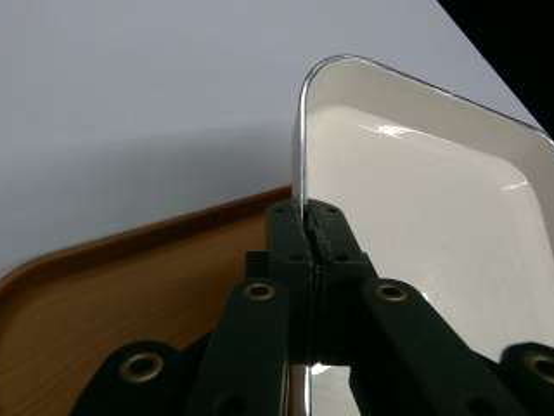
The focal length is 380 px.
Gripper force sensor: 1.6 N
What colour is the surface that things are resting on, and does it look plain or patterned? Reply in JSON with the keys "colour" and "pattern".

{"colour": "pale bluish grey", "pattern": "plain"}

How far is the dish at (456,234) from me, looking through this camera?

Maybe 16.2 centimetres.

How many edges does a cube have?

Twelve edges

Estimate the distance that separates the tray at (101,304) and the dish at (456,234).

I'd say 14.9 centimetres.

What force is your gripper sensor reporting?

1.6 N

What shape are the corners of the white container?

The corners of the white container are rounded.

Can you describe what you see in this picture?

My dark gripper is closed at the edge of a shiny white tray-like container, with a brown wood-look tray beside it on a pale surface.

